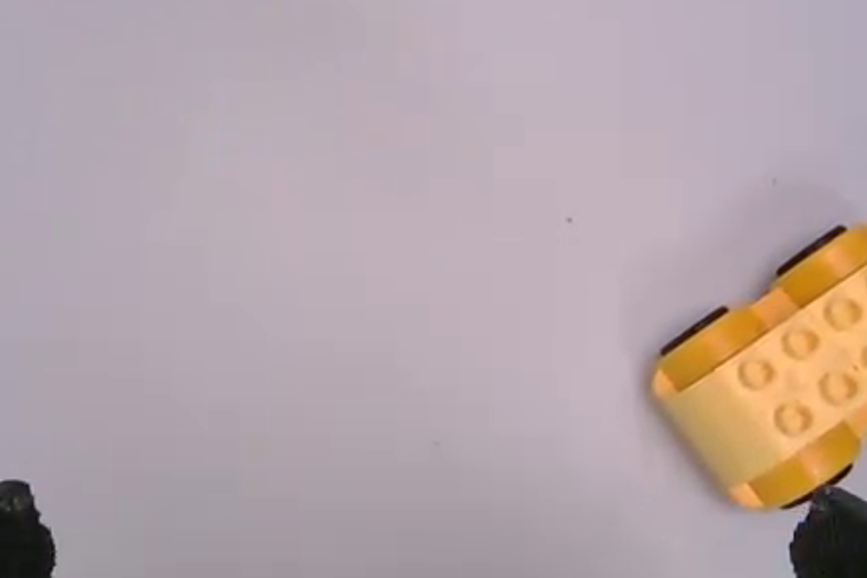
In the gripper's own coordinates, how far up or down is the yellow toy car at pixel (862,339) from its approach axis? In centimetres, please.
down 5.0 centimetres
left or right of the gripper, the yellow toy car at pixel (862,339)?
right
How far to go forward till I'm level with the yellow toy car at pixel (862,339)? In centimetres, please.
12.0 centimetres
